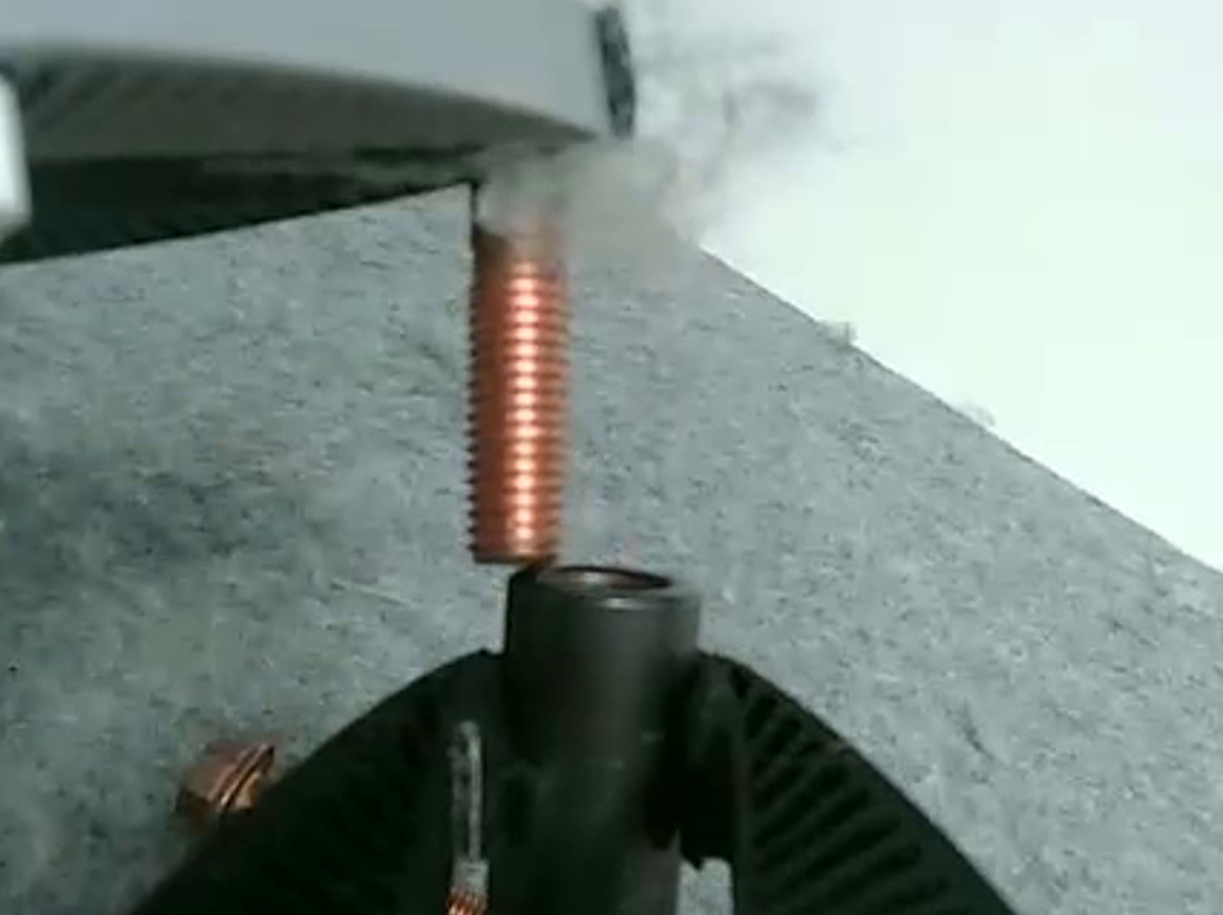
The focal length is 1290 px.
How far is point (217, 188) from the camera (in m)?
0.117
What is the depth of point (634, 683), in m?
0.109
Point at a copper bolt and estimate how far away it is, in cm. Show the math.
Pixel: (231, 775)
Edge pixels: (202, 826), (243, 744)
Size in the image = sqrt((243 - 202)^2 + (826 - 744)^2) = 92 px
Physical size ≈ 1.5 cm
Distance = focal length * physical size / size in the image = 1290 * 1.5 / 92 = 21.0 cm
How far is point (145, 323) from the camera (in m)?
0.357
